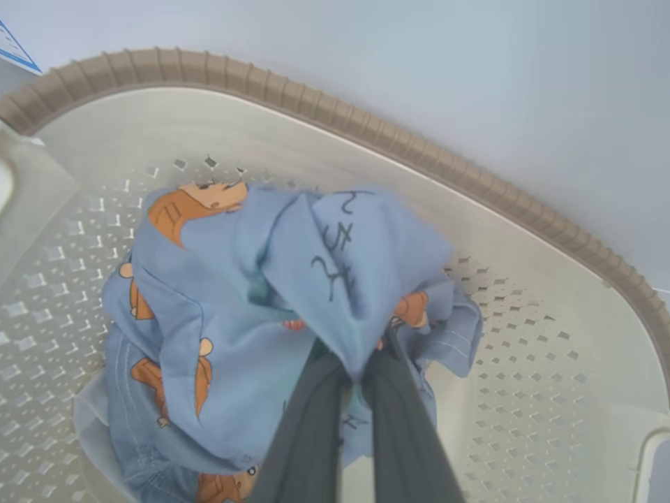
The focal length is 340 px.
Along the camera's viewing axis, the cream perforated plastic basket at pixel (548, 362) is 7.2 inches out.
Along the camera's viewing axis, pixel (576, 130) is 3.9 inches out.
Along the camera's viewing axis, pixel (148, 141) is 5.7 inches out.
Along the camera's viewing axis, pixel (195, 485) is 7.5 inches out.
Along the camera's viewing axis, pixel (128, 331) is 6.2 inches out.
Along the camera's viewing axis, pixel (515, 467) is 7.5 inches out.
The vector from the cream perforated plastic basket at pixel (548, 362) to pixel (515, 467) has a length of 2.6 inches.
